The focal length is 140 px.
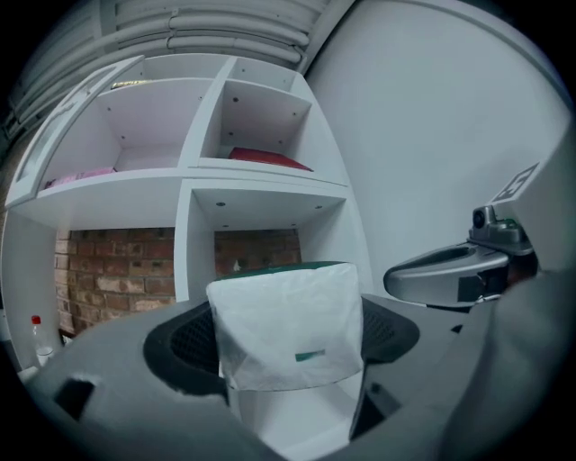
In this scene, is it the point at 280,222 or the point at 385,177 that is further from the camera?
the point at 385,177

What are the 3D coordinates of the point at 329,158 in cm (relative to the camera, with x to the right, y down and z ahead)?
(9.6, -16.5, 28.8)

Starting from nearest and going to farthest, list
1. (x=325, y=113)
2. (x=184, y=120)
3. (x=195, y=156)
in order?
(x=195, y=156) < (x=184, y=120) < (x=325, y=113)

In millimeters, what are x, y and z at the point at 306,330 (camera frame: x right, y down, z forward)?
(9, 49, 57)

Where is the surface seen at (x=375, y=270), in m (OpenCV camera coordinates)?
(0.386, 0.181, 0.529)

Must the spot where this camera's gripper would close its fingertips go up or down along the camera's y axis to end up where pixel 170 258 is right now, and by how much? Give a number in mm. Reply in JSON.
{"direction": "down", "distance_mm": 38}

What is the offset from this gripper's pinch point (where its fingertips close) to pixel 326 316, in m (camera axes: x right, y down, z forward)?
(0.010, -0.011, -0.052)

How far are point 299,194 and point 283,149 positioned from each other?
39.8 cm

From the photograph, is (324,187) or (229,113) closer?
(324,187)

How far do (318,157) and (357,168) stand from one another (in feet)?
1.31

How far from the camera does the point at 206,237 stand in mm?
241

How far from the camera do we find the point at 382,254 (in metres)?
0.51

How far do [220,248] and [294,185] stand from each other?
0.34 meters

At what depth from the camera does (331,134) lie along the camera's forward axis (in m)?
0.31

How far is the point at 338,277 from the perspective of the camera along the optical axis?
0.06 meters

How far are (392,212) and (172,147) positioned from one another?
2.863 feet

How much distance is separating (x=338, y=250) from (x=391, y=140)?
0.56 metres

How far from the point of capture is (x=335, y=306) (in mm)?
60

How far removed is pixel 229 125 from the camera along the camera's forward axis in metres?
0.35

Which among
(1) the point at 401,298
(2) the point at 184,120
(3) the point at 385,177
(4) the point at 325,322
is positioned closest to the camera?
(4) the point at 325,322

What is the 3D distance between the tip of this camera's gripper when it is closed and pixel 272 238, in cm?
38.7

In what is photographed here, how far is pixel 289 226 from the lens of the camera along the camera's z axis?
1.308ft

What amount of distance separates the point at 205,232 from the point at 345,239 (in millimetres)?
268

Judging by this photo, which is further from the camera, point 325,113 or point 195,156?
point 325,113

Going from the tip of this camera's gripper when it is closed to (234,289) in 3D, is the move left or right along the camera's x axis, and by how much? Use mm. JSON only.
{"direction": "left", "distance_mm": 34}

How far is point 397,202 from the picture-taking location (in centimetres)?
44.6

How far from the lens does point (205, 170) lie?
0.16 m
